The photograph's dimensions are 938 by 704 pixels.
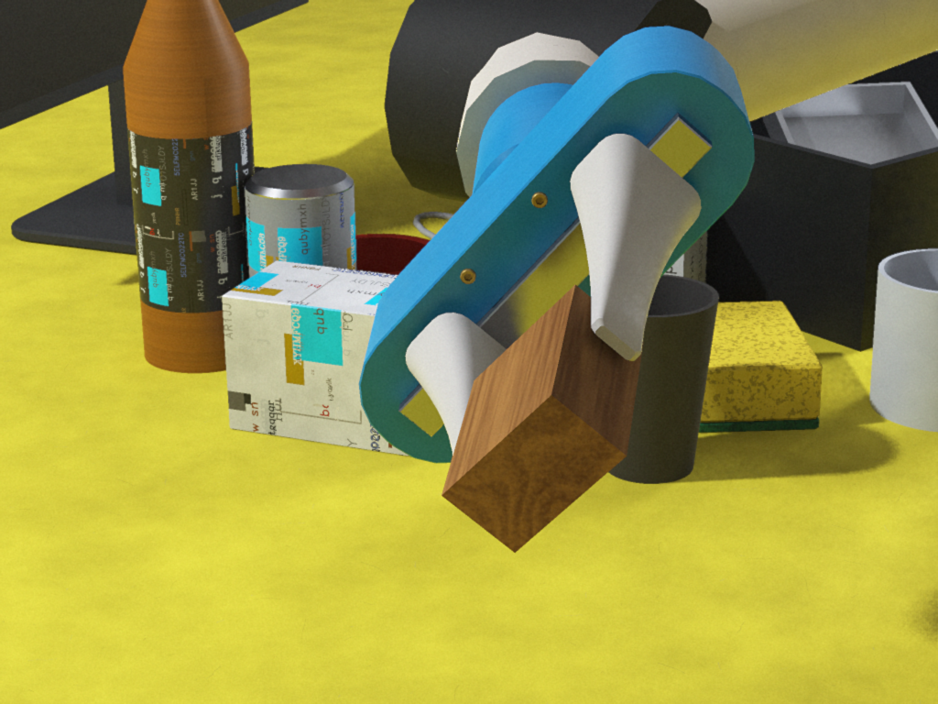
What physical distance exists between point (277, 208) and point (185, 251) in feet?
0.23

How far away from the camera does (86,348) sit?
1.26 m

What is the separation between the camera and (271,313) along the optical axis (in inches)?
43.26

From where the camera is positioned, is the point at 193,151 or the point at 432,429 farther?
the point at 193,151

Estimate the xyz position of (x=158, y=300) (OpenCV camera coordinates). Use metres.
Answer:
(-0.192, -0.032, 1.210)

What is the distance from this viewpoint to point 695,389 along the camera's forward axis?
1.04 m

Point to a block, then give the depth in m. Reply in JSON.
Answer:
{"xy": [542, 424], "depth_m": 0.492}

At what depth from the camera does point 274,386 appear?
111.5 cm

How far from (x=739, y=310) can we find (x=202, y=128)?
1.126ft

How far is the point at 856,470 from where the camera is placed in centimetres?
107.4

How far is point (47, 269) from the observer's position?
141.4 cm

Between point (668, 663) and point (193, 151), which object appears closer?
point (668, 663)

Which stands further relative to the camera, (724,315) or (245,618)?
(724,315)

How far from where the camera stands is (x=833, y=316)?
125.4 centimetres

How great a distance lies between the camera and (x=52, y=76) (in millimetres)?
1365

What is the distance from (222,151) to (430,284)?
58.1cm

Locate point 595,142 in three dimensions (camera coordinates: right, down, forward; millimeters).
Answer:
(39, -64, 598)

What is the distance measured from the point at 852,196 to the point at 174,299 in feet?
1.39
